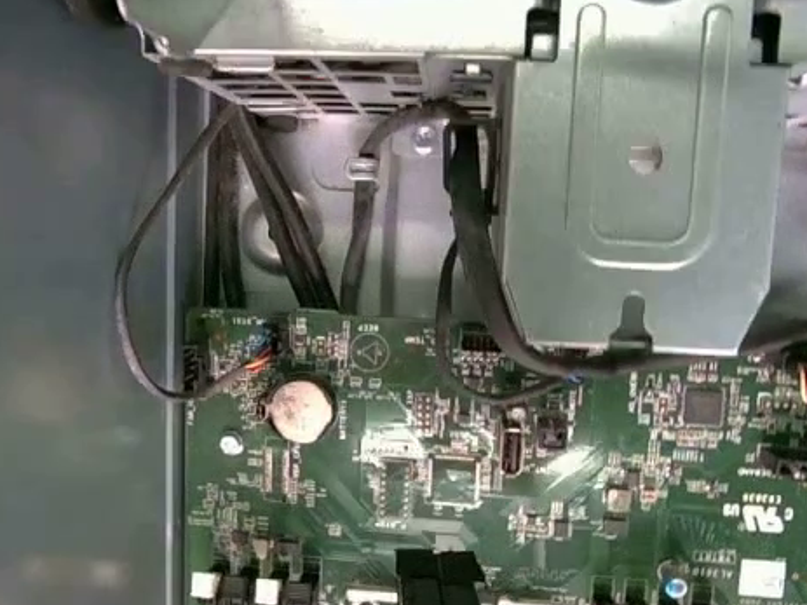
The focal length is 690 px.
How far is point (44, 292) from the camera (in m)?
0.15
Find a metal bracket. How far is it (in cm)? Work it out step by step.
Pixel: (645, 149)
Edges: (512, 90), (783, 112)
Apparent size = sqrt((783 - 512)^2 + (112 - 90)^2) = 272 px
Real size: about 4.8 cm
Distance = focal length * real size / apparent size = 690 * 4.8 / 272 = 12.2 cm
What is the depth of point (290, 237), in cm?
22.6
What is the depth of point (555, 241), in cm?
12.7
